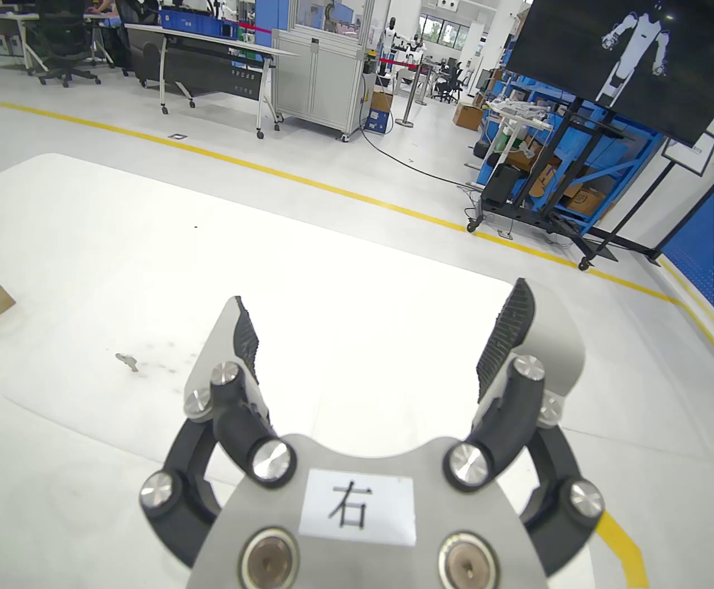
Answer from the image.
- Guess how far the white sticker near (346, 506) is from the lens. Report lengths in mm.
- around 50 mm
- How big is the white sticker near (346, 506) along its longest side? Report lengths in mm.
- around 21 mm
